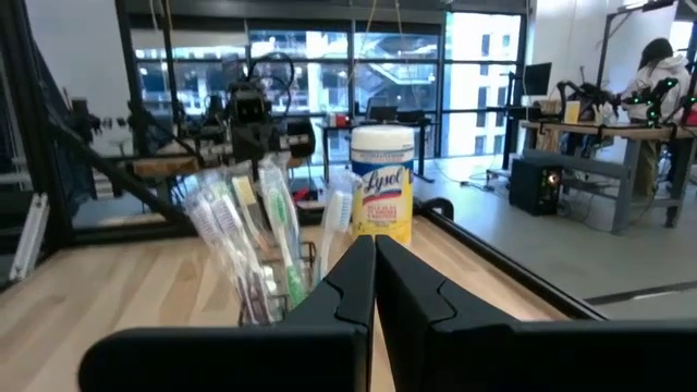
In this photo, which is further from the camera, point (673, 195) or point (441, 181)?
point (441, 181)

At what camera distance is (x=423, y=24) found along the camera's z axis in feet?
15.528

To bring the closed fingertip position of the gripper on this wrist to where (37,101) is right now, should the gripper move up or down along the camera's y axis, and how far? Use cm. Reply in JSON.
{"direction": "up", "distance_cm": 17.1}

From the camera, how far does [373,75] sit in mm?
4770

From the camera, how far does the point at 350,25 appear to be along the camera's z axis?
455.0cm

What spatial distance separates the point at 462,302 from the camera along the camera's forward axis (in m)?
0.065

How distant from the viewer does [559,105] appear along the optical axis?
11.909ft

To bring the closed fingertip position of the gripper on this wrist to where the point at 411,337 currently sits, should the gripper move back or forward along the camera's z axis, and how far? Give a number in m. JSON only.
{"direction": "back", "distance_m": 0.039}

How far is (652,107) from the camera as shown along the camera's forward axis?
8.985 feet

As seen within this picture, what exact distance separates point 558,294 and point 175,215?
651mm

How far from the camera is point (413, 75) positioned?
4.864 metres

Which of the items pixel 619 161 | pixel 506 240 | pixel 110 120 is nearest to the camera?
pixel 110 120

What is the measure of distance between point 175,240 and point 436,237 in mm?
499

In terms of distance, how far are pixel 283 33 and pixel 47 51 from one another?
2402 millimetres

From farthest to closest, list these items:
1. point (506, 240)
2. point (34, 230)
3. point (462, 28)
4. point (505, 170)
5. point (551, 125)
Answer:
point (462, 28) → point (505, 170) → point (551, 125) → point (506, 240) → point (34, 230)

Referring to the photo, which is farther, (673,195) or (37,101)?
(673,195)

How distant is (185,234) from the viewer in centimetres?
69.8

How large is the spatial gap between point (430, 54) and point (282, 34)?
1.994 meters

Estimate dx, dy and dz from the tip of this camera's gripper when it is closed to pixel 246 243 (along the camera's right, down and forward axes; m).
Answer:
(-0.090, 0.022, 0.176)

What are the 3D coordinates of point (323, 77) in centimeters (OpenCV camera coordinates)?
(-28.8, -150.1, 464.6)

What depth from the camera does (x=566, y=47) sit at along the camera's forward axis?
15.238ft

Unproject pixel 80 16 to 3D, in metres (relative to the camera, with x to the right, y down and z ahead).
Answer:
(-2.292, -1.514, 3.032)

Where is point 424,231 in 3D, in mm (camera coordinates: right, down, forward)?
(155, 76, 704)

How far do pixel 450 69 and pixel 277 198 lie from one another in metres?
5.173

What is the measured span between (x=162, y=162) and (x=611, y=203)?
337.6cm

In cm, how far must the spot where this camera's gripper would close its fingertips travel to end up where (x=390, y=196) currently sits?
47.3

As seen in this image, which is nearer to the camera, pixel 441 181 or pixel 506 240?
pixel 506 240
